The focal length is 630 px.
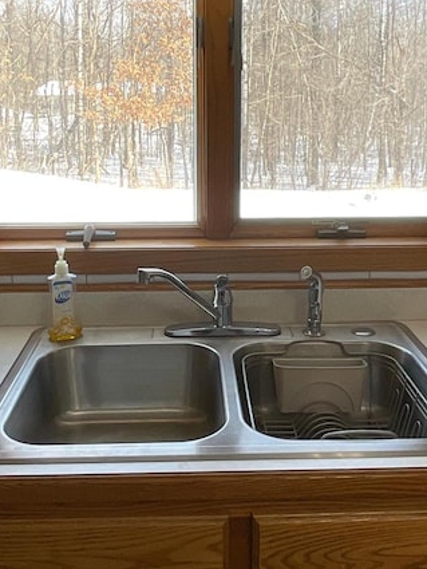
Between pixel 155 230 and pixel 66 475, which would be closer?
pixel 66 475

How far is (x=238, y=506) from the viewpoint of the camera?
103 centimetres

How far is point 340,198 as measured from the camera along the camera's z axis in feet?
5.36

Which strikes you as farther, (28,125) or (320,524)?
(28,125)

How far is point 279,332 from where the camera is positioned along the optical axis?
1.52 meters

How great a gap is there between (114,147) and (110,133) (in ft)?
0.12

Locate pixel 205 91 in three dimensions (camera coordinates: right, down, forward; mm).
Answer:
(-19, -466, 1488)

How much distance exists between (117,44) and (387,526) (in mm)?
1163

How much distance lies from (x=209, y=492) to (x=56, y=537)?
247 mm

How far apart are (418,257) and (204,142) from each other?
596 mm

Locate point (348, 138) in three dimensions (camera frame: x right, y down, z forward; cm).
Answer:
(34, -37, 157)

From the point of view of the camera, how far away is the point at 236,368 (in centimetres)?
139

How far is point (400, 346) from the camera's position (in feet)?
4.76

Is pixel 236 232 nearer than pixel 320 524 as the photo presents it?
No

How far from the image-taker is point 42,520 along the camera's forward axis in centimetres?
102

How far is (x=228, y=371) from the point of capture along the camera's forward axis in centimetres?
136

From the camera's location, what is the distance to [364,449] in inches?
41.5

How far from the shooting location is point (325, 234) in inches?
62.9

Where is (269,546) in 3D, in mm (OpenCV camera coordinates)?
(88, 406, 1039)

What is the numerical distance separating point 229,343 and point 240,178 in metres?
0.42

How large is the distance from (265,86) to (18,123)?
0.62m
